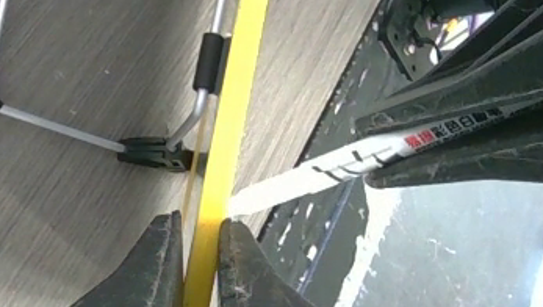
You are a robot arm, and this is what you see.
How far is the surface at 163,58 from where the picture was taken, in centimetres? The surface at 163,58 sits about 43.4 cm away.
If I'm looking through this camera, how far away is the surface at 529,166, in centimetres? Around 19.1 cm.
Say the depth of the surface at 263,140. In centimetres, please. Roughly 50.7 cm from the viewpoint.
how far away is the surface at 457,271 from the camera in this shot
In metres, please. 0.731 m or so.
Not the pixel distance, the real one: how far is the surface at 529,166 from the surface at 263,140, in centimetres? 32.5 cm
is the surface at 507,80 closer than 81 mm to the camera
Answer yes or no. No.
